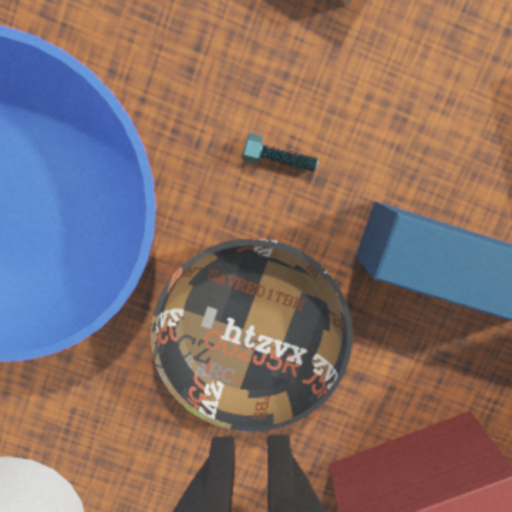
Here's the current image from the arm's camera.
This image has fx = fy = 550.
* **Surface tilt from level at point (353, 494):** 90°
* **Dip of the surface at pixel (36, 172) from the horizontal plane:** 0°
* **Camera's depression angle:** 78°
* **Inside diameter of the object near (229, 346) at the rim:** 69 millimeters
